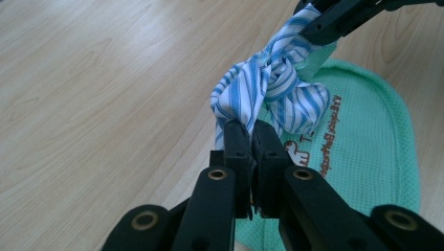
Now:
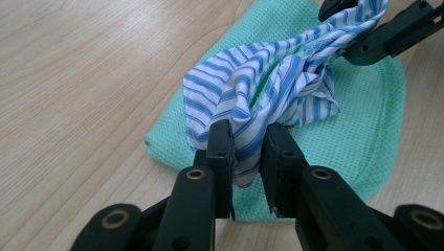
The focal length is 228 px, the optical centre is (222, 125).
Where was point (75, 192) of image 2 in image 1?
hidden
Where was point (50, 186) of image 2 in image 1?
[100, 229]
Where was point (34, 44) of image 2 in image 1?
[75, 98]
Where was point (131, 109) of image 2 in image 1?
[163, 156]
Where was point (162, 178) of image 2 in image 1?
hidden
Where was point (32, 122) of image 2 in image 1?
[80, 172]
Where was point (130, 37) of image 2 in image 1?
[156, 88]
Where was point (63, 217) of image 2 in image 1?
out of view
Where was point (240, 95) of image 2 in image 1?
moved
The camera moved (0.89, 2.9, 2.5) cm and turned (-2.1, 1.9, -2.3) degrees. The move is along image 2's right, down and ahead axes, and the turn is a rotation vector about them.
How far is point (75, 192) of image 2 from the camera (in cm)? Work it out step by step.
Match in image 1: hidden, so can't triangulate
Estimated depth: about 13.8 cm
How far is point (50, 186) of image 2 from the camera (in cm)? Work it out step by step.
Match in image 1: (100, 229)
Lens distortion: small
Corrected for the turn = (100, 229) rotated by (2.1, -1.9, 2.3) degrees = (88, 216)
Parallax in x = 88 - 50 = 38 px
Pixels from centre = 88 - 222 = -134 px
Depth = (focal length * move right - pixels from centre * move ahead) / parallax = (228 * 0.89 - (-134) * 2.5) / 38 = (202.92 - (-335)) / 38 = 537.92 / 38 = 14.2 cm
